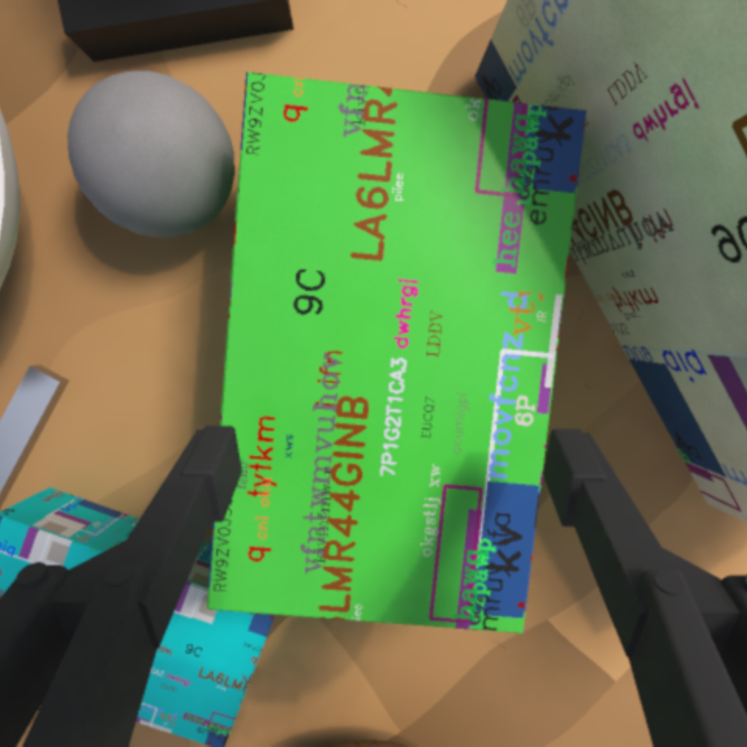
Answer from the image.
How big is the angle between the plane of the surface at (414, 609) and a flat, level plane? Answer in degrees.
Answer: 0
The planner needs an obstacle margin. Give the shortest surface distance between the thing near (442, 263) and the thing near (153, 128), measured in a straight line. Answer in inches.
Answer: 0.5
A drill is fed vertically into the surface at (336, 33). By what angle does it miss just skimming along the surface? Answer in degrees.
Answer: 90
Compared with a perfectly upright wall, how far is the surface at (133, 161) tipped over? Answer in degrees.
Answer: 69
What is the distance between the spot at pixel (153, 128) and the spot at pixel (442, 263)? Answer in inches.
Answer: 4.1
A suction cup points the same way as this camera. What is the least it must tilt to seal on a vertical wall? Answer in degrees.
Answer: 85
